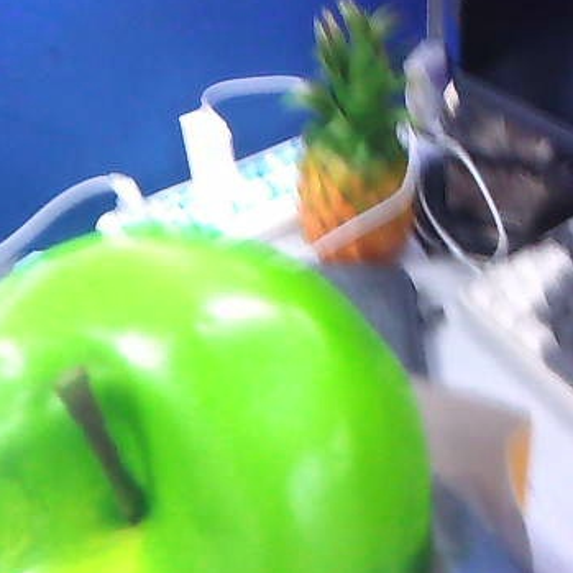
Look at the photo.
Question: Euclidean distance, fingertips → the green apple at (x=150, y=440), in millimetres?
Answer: 18

